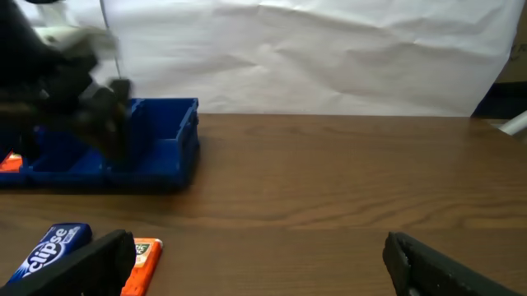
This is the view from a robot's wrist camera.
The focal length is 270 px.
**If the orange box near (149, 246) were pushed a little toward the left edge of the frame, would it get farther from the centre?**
Yes

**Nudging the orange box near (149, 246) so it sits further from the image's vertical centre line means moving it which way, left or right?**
Left

